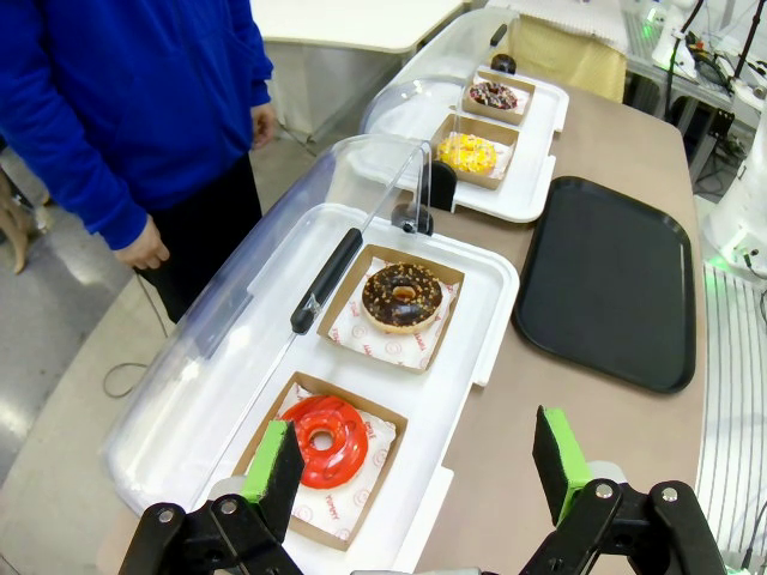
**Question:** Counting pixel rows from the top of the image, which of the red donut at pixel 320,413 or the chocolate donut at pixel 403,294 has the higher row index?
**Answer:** the red donut

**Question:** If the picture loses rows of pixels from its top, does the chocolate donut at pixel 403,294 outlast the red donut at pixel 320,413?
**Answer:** no

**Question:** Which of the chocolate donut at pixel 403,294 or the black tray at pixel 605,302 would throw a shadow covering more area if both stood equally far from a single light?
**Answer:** the black tray

